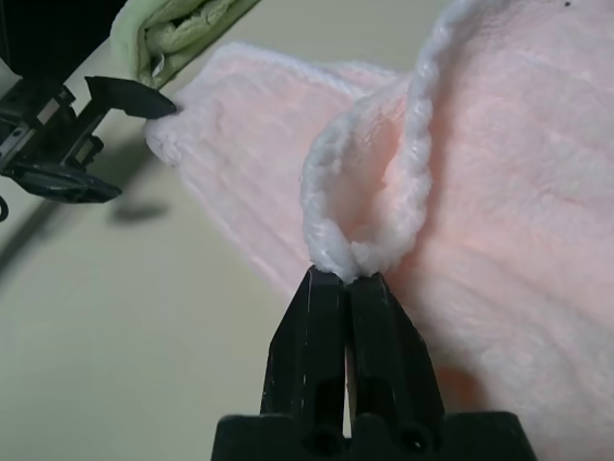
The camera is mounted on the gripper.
how far apart pixel x=240, y=248 and pixel x=393, y=349
Options: 5.9 inches | 2.8 inches | 1.3 inches | 0.6 inches
5.9 inches
How far away from the viewer does pixel x=364, y=18 sit?
Options: 3.6 inches | 8.0 inches | 12.0 inches | 5.4 inches
12.0 inches
Please estimate how far pixel x=364, y=18 lies from pixel x=8, y=353.
Options: 9.1 inches | 13.6 inches | 20.3 inches
13.6 inches
